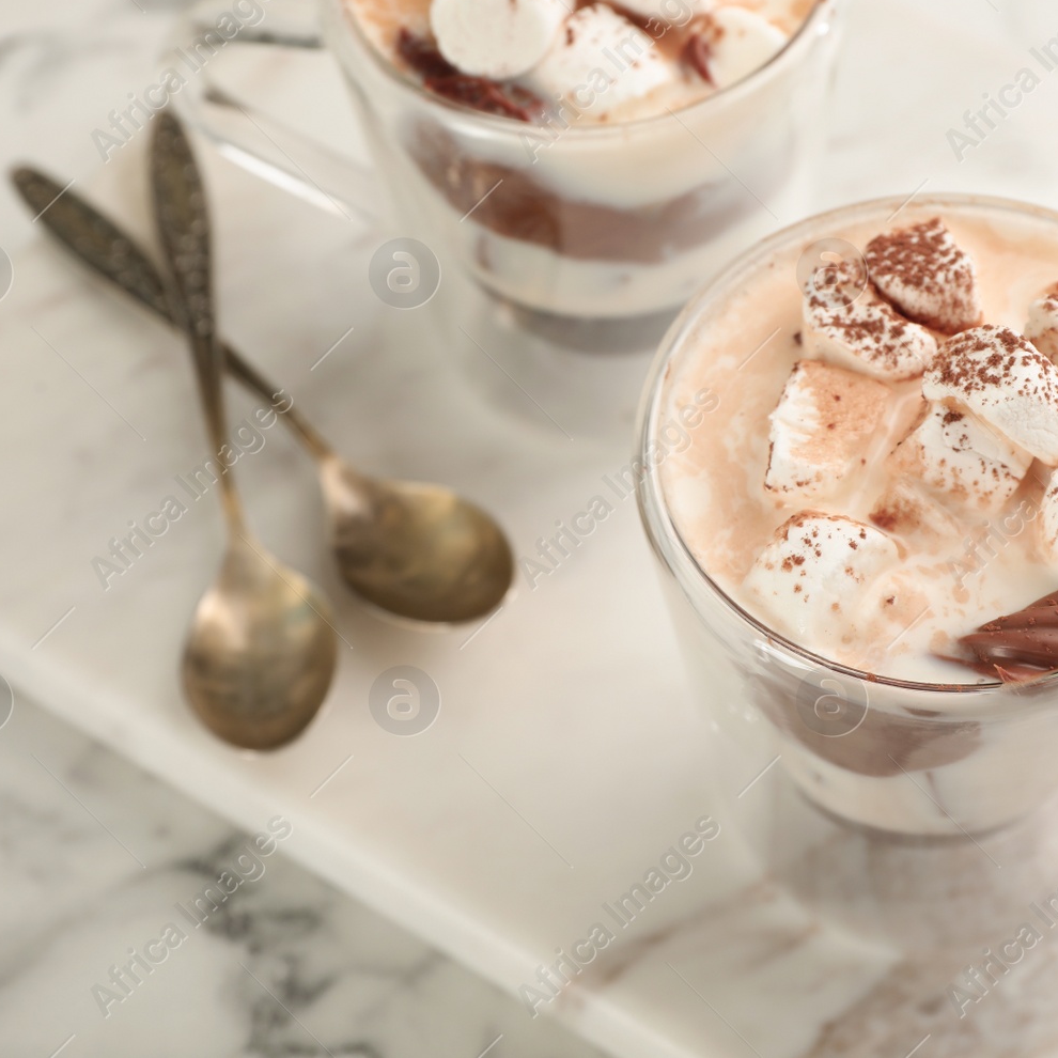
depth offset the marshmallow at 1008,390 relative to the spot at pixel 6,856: -4.3 inches
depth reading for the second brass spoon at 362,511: 16.5 inches
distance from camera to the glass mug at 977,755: 12.7 inches
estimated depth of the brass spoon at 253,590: 16.2 inches
